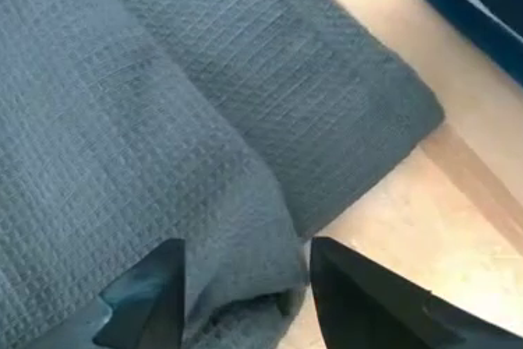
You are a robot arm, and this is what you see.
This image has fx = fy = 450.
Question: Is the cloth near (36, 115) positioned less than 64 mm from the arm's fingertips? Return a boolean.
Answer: False

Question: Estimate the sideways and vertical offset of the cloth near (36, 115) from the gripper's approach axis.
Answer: Left: 67 mm, up: 25 mm

